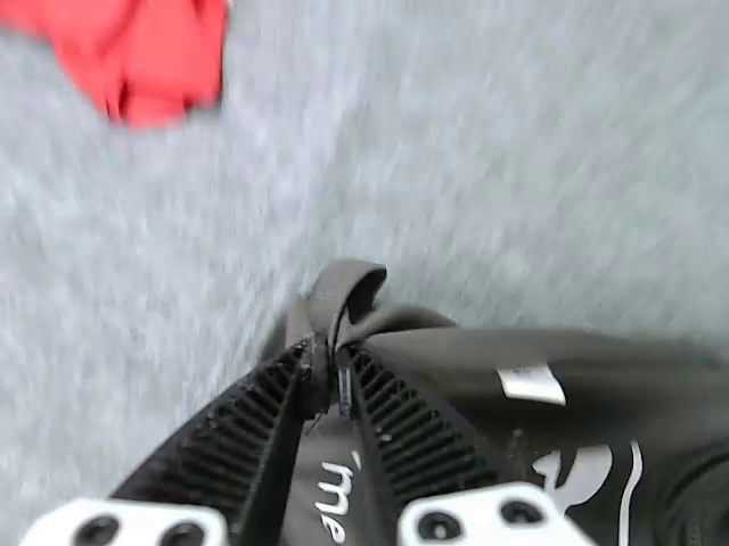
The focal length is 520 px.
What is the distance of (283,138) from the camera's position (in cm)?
30.3

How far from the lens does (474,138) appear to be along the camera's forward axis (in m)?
0.311

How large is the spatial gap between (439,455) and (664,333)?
0.268 metres

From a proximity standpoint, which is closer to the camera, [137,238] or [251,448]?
[251,448]

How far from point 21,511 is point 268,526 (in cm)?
23.0

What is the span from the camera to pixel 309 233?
11.32 inches

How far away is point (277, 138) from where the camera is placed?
30.3 centimetres

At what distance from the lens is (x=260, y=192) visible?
0.293 m

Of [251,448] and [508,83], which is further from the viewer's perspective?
[508,83]

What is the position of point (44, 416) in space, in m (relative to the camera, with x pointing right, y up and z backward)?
(-0.156, -0.075, -0.263)

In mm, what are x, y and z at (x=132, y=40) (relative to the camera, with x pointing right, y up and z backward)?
(-128, 133, -304)

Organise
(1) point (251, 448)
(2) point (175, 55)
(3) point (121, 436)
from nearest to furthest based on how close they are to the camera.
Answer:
(1) point (251, 448) < (3) point (121, 436) < (2) point (175, 55)

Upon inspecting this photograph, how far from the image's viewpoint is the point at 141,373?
10.62 inches

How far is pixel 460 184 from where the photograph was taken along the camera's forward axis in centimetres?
30.2

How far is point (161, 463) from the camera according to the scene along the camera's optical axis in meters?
0.086

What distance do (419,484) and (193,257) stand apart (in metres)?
0.226

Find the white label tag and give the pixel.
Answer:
(530, 386)

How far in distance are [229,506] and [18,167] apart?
0.287m
